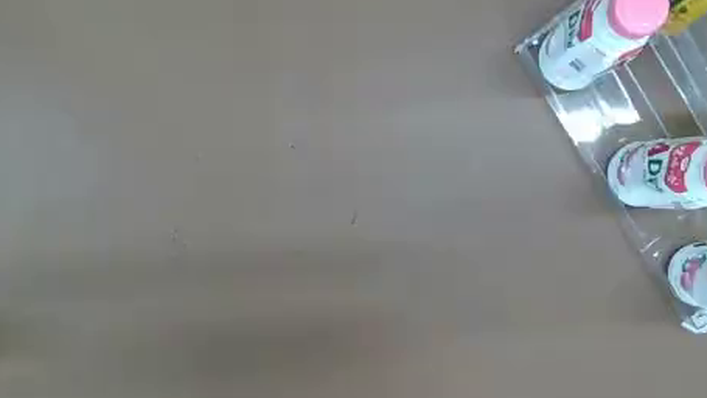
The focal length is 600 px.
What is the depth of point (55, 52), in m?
0.63
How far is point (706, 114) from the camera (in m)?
0.61
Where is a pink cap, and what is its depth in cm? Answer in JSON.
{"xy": [639, 5], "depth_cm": 41.7}
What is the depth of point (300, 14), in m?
0.62
